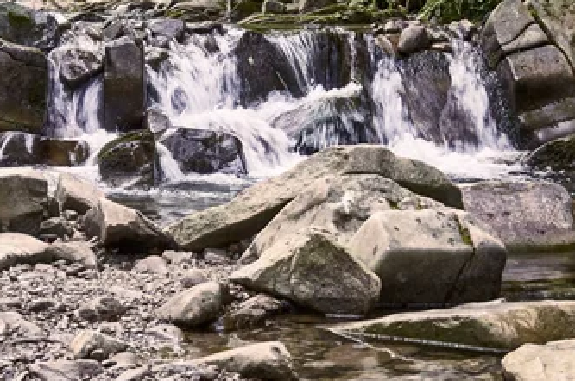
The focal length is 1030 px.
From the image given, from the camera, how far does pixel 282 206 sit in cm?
636

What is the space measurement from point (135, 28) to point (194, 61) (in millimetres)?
1122

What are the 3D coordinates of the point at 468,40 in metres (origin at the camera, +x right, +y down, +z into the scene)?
(2.30, -1.91, 13.25)

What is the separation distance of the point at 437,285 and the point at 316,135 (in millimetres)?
6467

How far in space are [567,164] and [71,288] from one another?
707cm

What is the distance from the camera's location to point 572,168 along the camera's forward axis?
10.9 metres

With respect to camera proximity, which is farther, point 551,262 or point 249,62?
point 249,62

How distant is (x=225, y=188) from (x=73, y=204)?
2599 millimetres

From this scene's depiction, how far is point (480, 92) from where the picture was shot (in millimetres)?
12592

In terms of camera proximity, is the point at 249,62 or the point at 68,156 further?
the point at 249,62

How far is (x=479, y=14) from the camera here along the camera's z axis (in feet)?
48.3

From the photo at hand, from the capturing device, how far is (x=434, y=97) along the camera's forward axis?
12590 millimetres

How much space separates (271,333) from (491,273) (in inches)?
50.0

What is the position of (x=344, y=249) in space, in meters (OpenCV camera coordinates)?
(0.28, 0.29, 5.08)

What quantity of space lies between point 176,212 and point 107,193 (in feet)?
4.17

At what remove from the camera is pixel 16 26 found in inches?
490

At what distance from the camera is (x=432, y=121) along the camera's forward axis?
489 inches

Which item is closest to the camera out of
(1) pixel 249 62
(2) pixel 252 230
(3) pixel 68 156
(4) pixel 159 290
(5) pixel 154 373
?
(5) pixel 154 373

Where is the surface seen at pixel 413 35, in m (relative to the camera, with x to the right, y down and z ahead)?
(1.57, -1.94, 13.00)

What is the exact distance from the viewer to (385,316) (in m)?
4.96

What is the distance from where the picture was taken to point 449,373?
13.6 ft

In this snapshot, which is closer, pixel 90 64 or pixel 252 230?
pixel 252 230

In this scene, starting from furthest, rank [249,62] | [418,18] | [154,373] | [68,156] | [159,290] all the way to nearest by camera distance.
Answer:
[418,18], [249,62], [68,156], [159,290], [154,373]
